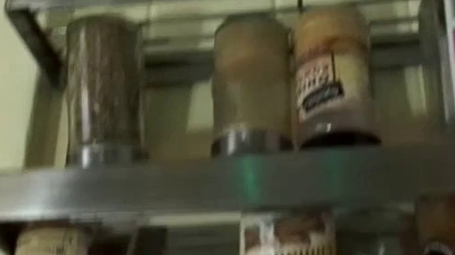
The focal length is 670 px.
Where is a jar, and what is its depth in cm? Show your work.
Location: (334, 118)
Edge pixels: (295, 79), (369, 73)
Apparent size = √((369 − 295)² + (79 − 73)²) = 74 px
Actual size ≈ 3.7 cm
Distance = focal length × actual size / apparent size = 670 × 3.7 / 74 = 33.5 cm
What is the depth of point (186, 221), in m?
0.291
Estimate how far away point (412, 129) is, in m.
0.376
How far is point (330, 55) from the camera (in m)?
0.339
